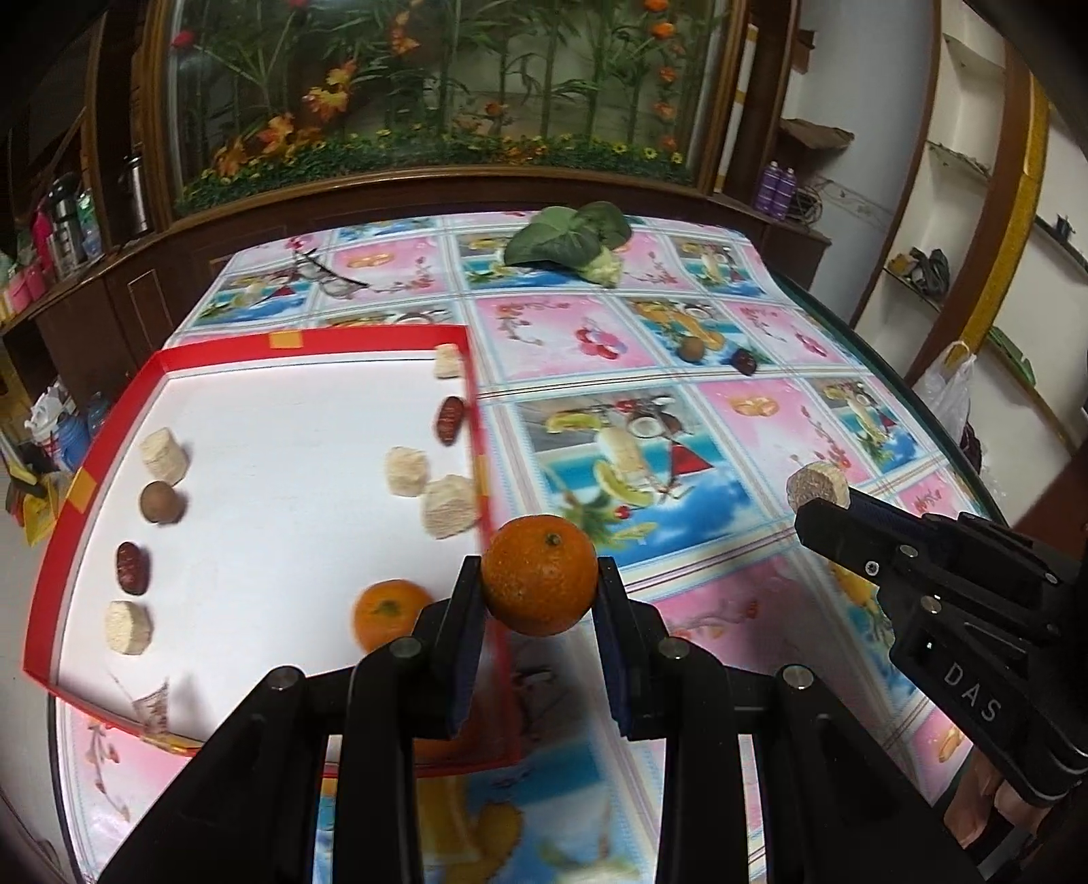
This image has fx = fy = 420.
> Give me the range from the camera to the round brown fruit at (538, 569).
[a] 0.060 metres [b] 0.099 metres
b
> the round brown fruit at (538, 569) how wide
0.030 metres
